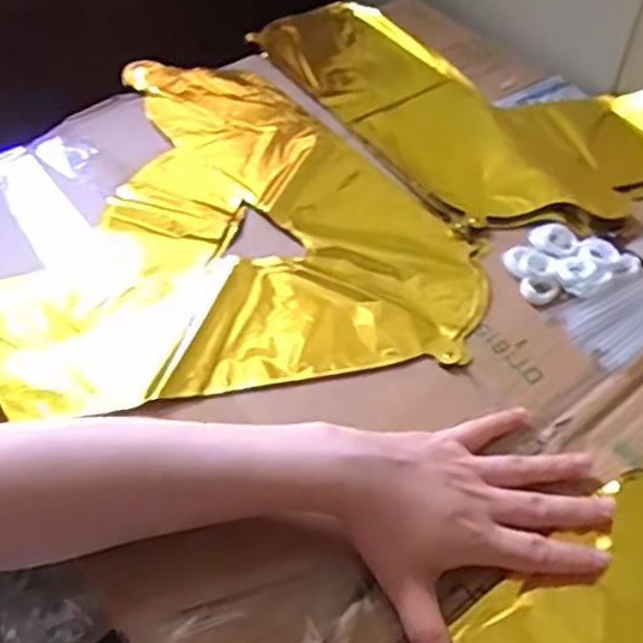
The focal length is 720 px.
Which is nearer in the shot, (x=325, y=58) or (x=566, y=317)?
(x=566, y=317)

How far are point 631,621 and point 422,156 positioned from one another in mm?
389

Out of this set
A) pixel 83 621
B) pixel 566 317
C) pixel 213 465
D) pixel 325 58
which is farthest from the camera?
pixel 83 621

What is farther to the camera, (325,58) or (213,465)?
(325,58)

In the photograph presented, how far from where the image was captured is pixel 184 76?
2.278ft

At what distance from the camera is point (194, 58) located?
730 millimetres

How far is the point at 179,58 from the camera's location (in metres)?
0.719

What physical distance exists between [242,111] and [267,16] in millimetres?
148

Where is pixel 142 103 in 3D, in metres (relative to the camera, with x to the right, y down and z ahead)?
(-0.167, -0.203, 0.661)

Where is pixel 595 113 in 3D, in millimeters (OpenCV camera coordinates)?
(267, -203, 679)

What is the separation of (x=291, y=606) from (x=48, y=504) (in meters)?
0.135

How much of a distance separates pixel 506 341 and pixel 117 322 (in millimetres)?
274

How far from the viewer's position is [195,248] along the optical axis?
1.776 ft

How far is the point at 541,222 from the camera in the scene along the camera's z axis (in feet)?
1.808

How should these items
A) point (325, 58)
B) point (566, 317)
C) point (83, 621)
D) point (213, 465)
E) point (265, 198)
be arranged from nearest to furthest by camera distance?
point (213, 465)
point (566, 317)
point (265, 198)
point (325, 58)
point (83, 621)

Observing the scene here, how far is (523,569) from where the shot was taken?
1.263 ft

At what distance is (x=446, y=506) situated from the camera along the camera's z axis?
14.93 inches

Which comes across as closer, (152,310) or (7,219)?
(152,310)

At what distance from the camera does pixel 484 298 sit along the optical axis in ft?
1.674

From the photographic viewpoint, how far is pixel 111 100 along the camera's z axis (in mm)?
668

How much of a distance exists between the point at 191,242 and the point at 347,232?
11.9 centimetres

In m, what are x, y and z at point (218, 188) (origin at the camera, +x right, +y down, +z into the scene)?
(-0.083, -0.108, 0.573)

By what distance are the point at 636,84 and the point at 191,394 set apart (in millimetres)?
512
